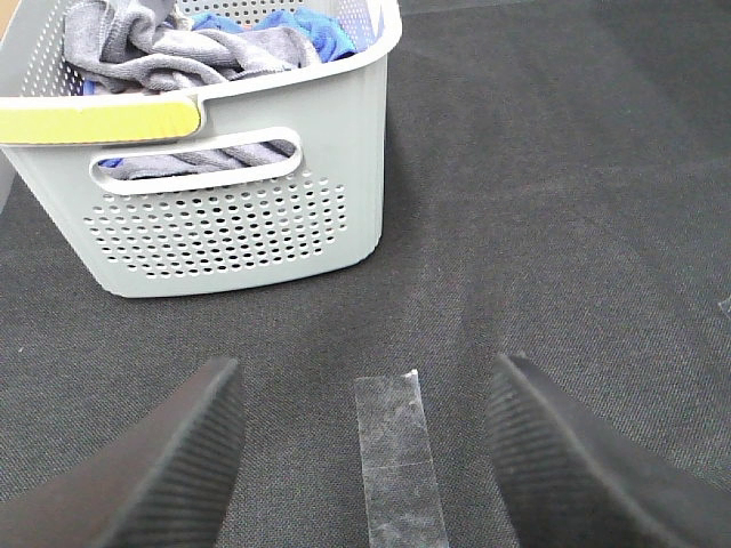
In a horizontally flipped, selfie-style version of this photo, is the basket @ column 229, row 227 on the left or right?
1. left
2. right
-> 2. right
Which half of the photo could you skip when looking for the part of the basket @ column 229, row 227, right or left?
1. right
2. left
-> 1. right
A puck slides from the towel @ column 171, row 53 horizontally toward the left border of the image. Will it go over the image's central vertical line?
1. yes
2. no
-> 2. no
